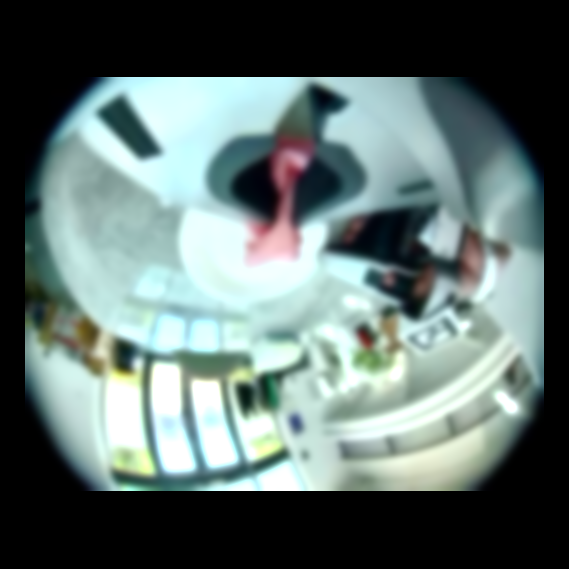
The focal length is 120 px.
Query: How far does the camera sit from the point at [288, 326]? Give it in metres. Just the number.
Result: 0.314
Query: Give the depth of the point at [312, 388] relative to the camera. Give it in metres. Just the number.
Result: 2.679
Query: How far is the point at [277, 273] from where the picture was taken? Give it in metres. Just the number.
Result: 0.171
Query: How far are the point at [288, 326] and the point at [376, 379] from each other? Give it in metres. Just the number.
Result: 0.479
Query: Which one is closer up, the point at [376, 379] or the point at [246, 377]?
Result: point at [376, 379]
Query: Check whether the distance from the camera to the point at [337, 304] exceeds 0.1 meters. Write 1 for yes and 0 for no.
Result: 1
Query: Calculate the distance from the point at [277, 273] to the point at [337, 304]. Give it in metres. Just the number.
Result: 0.225
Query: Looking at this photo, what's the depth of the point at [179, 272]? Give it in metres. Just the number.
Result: 0.124
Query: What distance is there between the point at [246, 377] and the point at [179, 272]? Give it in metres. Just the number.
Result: 3.284
